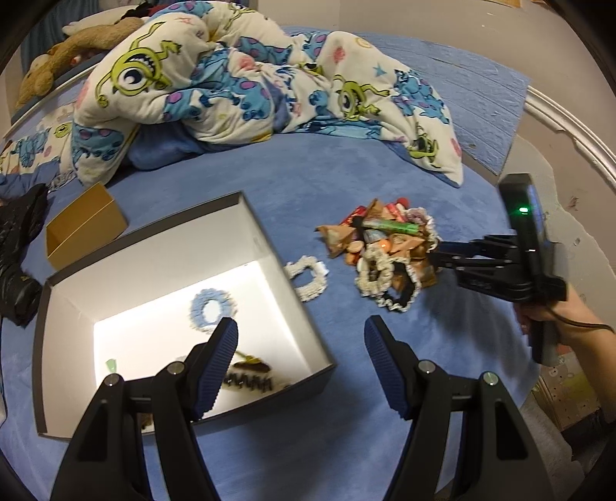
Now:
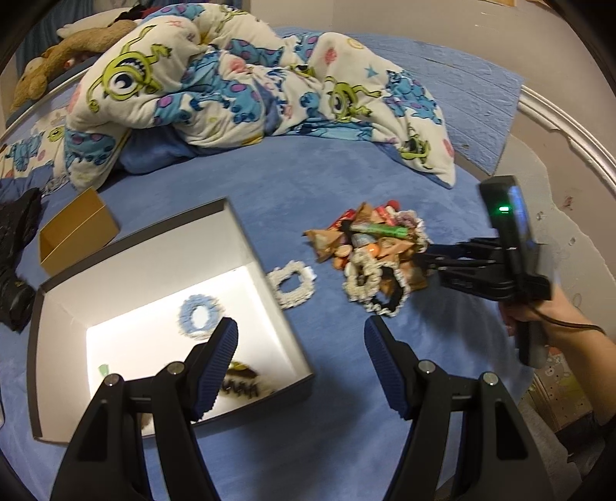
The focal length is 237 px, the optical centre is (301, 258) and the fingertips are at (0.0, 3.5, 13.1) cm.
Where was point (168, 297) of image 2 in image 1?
[178, 291]
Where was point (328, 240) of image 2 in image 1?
[340, 236]
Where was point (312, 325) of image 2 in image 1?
[324, 320]
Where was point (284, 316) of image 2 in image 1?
[303, 309]
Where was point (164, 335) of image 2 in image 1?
[174, 329]
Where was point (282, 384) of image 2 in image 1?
[295, 378]
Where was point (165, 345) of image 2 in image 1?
[174, 340]
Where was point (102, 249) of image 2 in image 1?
[111, 243]
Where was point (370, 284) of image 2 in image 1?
[382, 279]
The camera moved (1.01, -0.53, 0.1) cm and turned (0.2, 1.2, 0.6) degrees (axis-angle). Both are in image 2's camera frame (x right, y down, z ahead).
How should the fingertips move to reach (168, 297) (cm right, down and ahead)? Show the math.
Match in image 1: (178, 291)
Lens distortion: too large to triangulate
Estimated depth ≈ 29.6 cm
Right of the camera ≈ -19.0 cm
Down from the camera ≈ 5.6 cm
From the fingertips = (right, down, depth) - fingertips = (-19.0, 5.6, 29.6) - (0.0, 3.5, 13.1) = (-19.0, 2.1, 16.5) cm
Between the fingers? no
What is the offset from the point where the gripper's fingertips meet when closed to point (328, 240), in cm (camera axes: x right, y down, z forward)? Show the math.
Match in image 1: (340, 236)
Lens distortion: small
With the camera's turn undone = (340, 236) rotated by (-0.2, -1.2, -0.6) degrees = (335, 237)
Shift in x = 335 - 328 = 7 px, too small to triangulate
Estimated depth ≈ 31.9 cm
Right of the camera = (x - centre x) · depth / focal length = (328 - 301) · 31.9 / 237 = 3.6 cm
Down from the camera = (y - centre y) · depth / focal length = (240 - 258) · 31.9 / 237 = -2.4 cm
From the fingertips = (right, down, depth) - fingertips = (3.6, -2.4, 31.9) - (0.0, 3.5, 13.1) = (3.6, -5.9, 18.8) cm
Between the fingers? no
